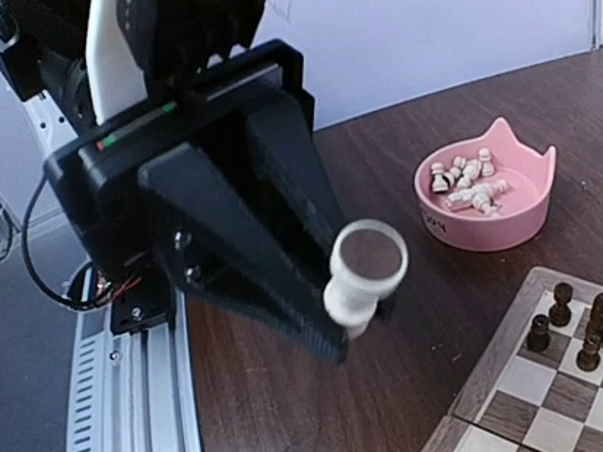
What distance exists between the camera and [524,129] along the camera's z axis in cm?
54.0

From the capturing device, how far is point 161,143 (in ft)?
0.482

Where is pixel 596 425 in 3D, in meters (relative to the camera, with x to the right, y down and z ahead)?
(0.174, 0.120, 0.243)

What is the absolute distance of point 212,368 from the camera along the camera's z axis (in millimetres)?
398

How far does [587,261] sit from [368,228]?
1.103ft

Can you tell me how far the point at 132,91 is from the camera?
15.5 cm

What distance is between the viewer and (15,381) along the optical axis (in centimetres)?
44.4

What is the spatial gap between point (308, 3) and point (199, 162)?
54.2 cm

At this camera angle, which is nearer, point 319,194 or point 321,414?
point 319,194

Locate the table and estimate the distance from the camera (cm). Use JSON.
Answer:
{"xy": [273, 414], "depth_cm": 34.8}

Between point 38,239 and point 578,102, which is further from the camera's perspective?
point 38,239

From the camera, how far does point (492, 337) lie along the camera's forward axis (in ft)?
1.036

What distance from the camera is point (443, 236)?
0.430m

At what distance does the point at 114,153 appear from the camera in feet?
0.474

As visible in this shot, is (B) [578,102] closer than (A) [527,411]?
No

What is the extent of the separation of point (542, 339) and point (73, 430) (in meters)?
0.384

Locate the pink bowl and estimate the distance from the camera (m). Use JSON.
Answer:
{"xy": [485, 188], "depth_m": 0.438}

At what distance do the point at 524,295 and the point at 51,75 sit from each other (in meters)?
0.332

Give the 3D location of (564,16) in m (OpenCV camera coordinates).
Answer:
(0.422, -0.355, 0.688)
